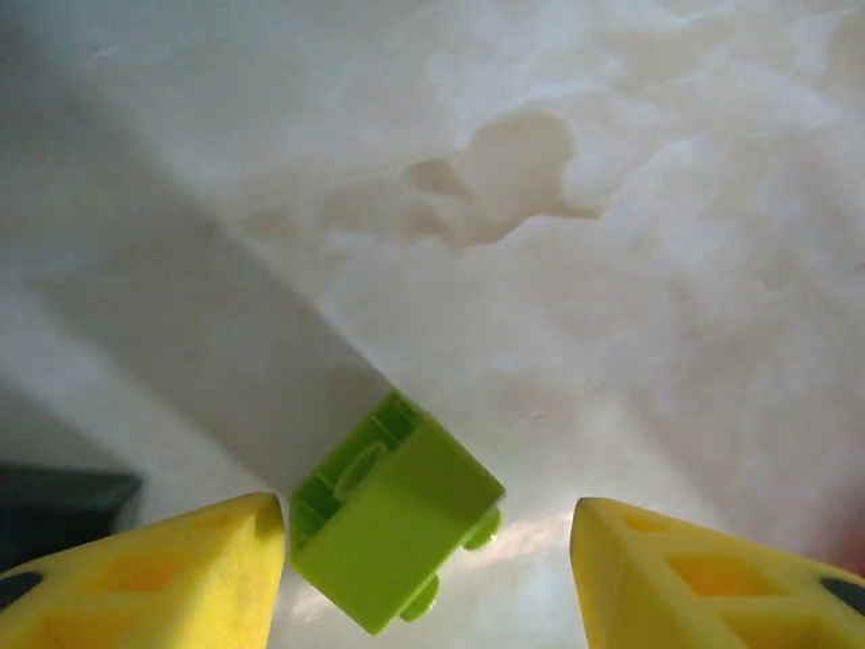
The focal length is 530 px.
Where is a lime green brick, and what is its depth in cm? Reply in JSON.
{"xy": [392, 521], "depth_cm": 8.7}
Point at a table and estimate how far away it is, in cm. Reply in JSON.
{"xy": [635, 244], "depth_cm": 12.7}
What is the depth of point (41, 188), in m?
0.098
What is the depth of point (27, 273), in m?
0.098
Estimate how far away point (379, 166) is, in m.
0.112
